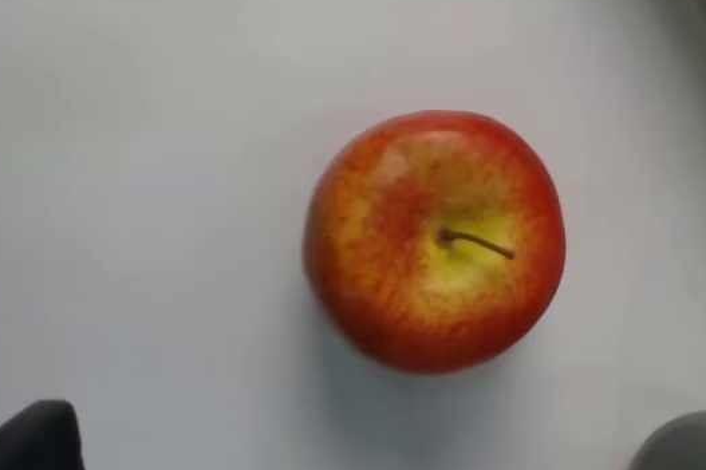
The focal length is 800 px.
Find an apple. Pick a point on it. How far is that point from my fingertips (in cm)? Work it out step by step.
Where the fingertips would meet: at (415, 408), depth: about 12.0 cm
Apple: at (436, 235), depth: about 22.7 cm
Forward = object depth - fingertip depth = 22.7 - 12.0 = 10.7 cm
Right of the fingertips: about 1.0 cm
Down from the fingertips: about -2.1 cm
Distance = sqrt(forward^2 + right^2 + down^2) = sqrt(10.7^2 + 1.0^2 + (-2.1)^2) = 10.9 cm
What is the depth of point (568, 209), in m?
0.29
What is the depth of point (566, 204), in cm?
29.5
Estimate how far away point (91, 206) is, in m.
0.28
